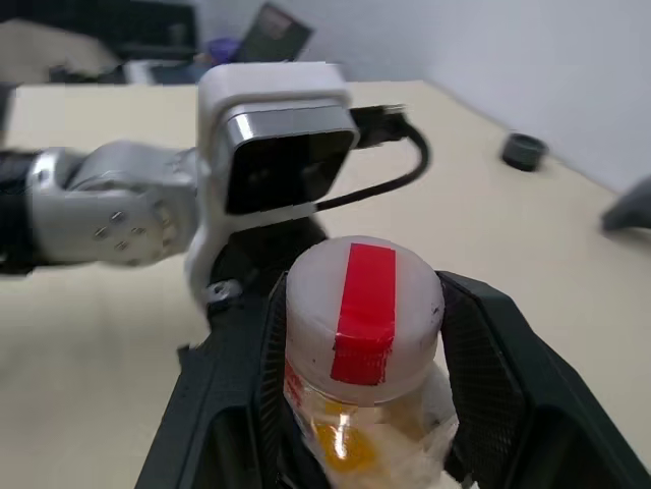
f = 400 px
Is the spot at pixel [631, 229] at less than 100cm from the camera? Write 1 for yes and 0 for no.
1
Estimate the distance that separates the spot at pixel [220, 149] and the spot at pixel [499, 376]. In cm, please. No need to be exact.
10cm
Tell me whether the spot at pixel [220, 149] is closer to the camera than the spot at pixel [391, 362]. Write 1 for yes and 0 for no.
0
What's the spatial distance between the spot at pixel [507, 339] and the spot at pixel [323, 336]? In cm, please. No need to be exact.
4cm
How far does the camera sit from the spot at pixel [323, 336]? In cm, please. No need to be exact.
9cm
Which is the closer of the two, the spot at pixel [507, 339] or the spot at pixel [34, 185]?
the spot at pixel [507, 339]
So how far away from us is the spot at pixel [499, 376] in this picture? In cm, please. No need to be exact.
7cm
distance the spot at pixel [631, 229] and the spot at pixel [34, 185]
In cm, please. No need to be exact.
62cm
